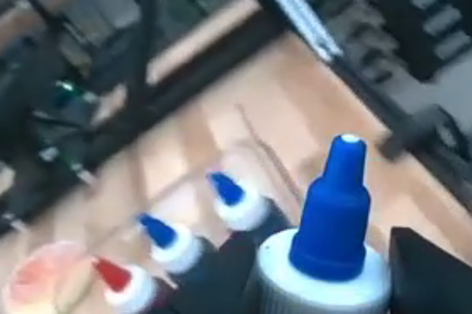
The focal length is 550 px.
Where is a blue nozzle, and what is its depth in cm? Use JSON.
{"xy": [328, 243], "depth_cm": 9.6}
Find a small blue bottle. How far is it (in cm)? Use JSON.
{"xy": [252, 216], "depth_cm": 32.9}
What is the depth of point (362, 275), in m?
0.099
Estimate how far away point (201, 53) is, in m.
0.719
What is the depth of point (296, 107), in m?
0.552
